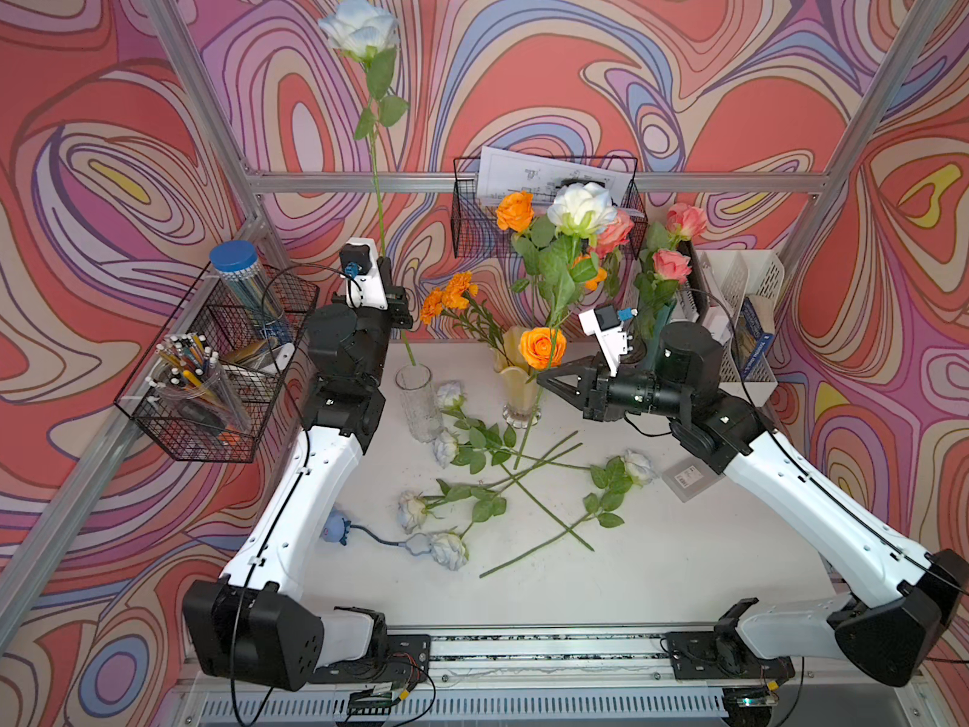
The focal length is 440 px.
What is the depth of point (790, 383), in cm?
107.1
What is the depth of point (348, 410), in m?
0.53
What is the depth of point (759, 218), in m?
1.00
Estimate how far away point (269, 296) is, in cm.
78.0
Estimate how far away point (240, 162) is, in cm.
86.1
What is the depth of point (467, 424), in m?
1.01
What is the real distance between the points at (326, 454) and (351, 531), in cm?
45.8
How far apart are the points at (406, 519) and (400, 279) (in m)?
0.59
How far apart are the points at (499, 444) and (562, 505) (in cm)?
19.3
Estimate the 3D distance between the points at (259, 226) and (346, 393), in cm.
61.3
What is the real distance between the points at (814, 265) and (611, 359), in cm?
73.9
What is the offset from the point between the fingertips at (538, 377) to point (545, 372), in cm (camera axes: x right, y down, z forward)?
0.9, -0.7, -1.2
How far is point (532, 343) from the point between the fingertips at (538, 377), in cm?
6.7
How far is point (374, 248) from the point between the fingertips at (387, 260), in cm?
10.3
